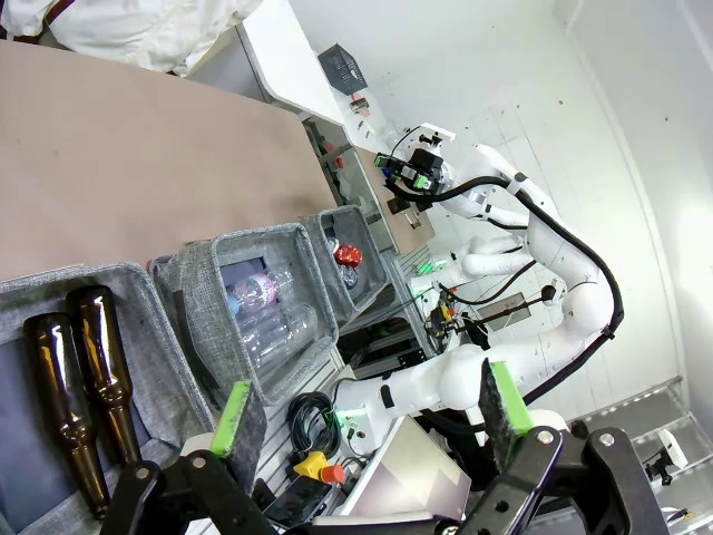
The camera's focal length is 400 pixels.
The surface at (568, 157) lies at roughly 3.1m from the camera.
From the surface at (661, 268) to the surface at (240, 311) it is 3.8m.
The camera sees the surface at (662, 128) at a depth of 2.4m.
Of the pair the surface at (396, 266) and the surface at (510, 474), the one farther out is the surface at (396, 266).
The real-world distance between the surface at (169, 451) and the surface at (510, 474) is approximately 0.4m.
